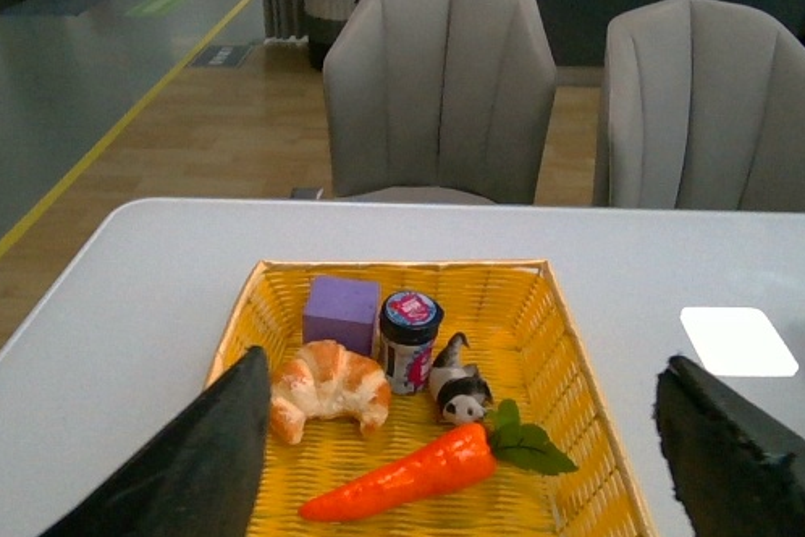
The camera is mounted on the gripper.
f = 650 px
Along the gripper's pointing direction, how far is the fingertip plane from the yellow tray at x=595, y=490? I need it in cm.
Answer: 20.6 centimeters.
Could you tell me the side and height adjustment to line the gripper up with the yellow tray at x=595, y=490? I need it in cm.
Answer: Right: 12.1 centimeters, then down: 28.8 centimeters.
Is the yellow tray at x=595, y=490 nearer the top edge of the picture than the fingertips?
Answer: No.
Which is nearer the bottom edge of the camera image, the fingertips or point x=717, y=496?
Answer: Point x=717, y=496.
